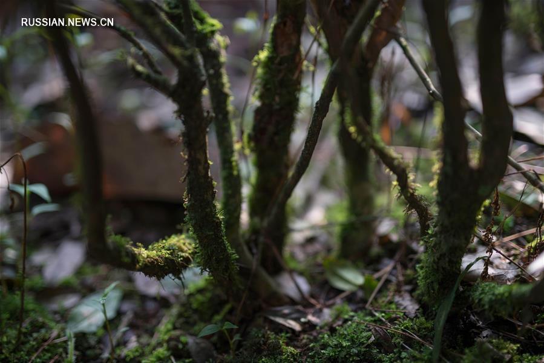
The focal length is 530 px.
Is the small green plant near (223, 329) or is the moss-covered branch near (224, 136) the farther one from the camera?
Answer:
The moss-covered branch.
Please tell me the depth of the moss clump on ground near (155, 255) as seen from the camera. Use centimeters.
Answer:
47.9 centimeters.
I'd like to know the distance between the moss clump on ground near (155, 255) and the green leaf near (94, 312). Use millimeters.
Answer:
178 millimeters.
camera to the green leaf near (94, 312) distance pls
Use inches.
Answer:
23.7 inches.
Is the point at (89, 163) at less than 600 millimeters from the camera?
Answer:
Yes.
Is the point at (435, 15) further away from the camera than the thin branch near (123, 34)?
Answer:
No.
